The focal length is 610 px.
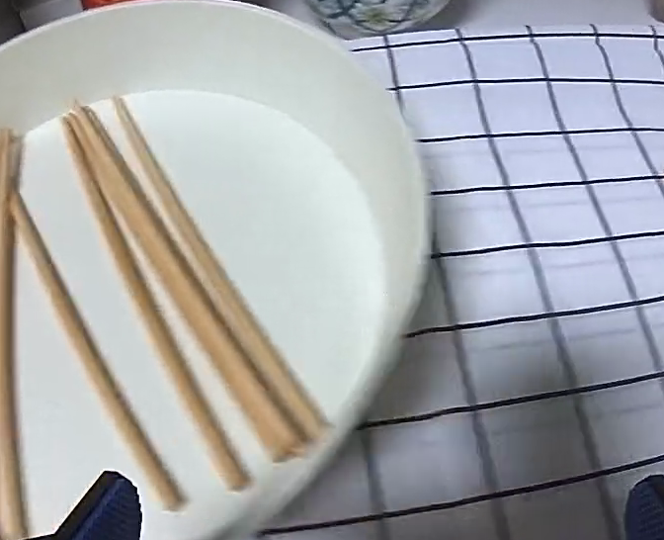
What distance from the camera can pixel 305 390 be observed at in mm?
231

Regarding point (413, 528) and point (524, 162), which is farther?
point (524, 162)

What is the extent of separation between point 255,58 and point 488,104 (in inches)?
5.45

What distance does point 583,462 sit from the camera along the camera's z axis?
0.751 feet

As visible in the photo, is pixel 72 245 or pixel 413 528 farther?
pixel 72 245

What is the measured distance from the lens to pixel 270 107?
31.5cm

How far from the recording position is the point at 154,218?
10.85 inches

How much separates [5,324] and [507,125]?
286mm

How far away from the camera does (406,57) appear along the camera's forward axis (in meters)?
0.352

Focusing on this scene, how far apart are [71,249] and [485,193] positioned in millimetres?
211

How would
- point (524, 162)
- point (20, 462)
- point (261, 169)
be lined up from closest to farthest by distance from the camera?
point (20, 462) < point (261, 169) < point (524, 162)

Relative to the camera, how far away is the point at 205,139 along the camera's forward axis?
30.8cm

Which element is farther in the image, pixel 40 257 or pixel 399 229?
pixel 40 257

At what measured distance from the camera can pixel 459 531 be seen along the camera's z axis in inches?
8.54

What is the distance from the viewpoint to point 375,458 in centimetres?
23.6

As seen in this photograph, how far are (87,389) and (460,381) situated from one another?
15.8cm

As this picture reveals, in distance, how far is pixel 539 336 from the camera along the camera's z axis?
26.3 cm

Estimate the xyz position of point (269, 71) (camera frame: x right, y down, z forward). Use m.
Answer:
(-0.033, -0.101, 0.298)

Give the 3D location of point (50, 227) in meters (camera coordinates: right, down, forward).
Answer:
(-0.142, -0.023, 0.283)

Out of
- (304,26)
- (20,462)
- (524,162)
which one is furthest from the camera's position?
(524,162)

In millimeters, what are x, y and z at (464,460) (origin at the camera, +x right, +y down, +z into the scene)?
(53, 77, 233)

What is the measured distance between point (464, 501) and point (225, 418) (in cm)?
9.9

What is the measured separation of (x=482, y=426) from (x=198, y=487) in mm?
118
